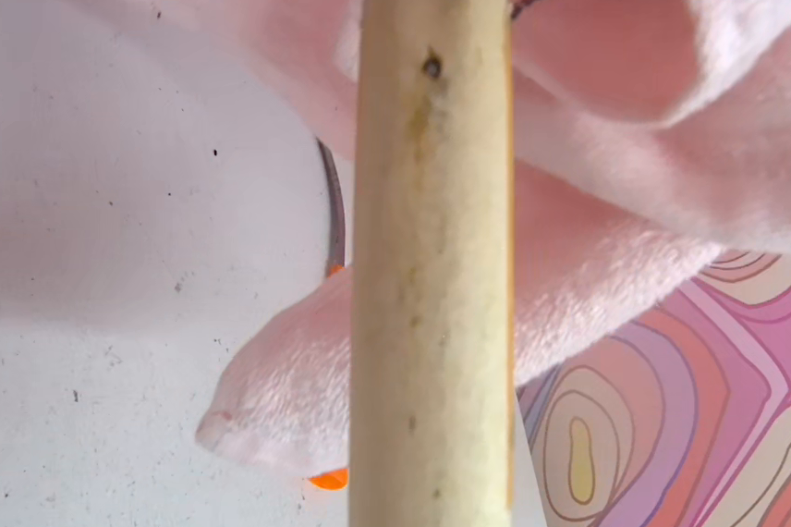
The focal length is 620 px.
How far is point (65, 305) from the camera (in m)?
0.25
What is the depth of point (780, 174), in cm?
12.3
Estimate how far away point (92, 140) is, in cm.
28.0
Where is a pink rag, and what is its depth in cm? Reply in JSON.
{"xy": [739, 64], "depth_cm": 10.5}
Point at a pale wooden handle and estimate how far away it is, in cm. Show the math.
Pixel: (431, 422)
Endpoints: (351, 422), (511, 424)
Apparent size = √((511 - 351)² + (424 - 422)²) = 160 px
True size ≈ 2.2 cm
Distance = focal length · true size / apparent size = 620 · 2.2 / 160 = 8.5 cm
